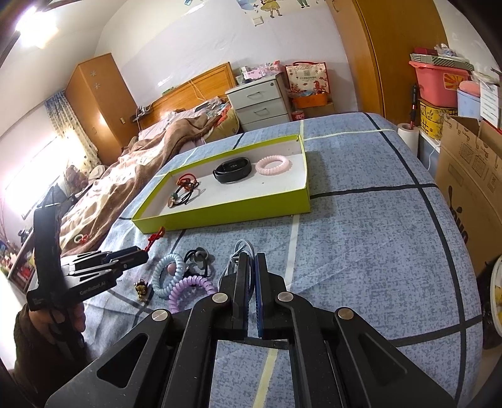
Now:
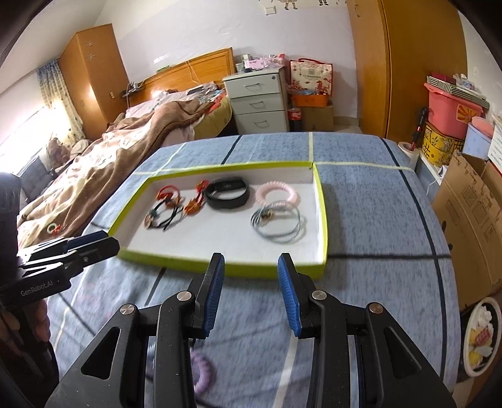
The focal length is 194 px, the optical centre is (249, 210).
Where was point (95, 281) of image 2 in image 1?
hidden
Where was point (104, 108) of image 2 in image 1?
[116, 133]
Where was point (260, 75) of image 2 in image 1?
[259, 84]
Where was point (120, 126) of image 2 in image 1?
[135, 148]
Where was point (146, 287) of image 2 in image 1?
[169, 247]
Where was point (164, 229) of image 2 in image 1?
[185, 204]
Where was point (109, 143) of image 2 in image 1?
[127, 164]
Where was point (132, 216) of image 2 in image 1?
[156, 201]
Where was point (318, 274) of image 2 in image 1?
[305, 204]
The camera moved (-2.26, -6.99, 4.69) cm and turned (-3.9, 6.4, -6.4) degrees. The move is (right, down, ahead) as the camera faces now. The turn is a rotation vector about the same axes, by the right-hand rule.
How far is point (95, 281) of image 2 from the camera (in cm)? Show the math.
Same point in image 1: hidden, so can't triangulate
Estimated depth: about 20.3 cm
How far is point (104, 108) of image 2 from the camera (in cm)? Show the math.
Same point in image 1: (116, 133)
Lens distortion: too large to triangulate
Estimated depth: about 148.6 cm
